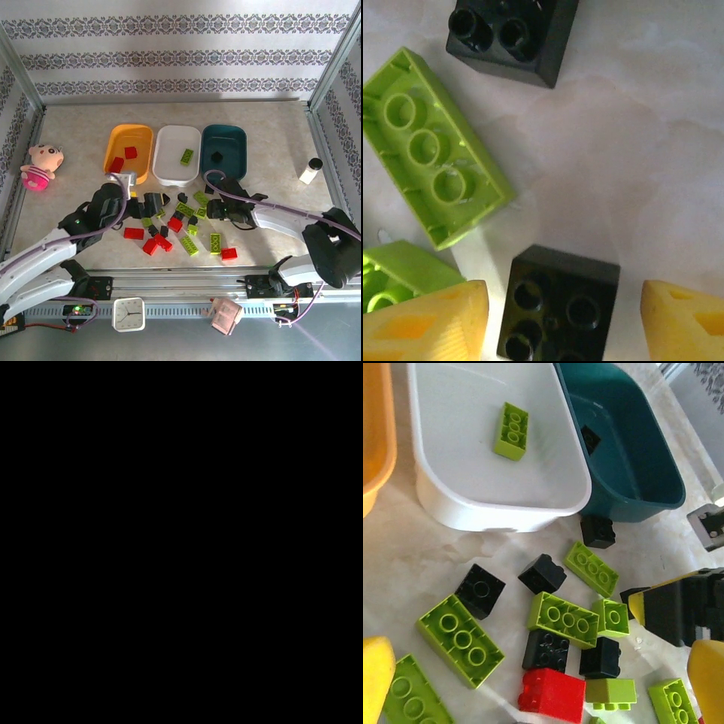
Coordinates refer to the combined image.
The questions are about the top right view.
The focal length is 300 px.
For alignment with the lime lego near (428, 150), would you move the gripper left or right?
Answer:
left
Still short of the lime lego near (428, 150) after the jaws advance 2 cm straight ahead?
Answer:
yep
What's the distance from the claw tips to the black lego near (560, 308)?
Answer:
11 mm
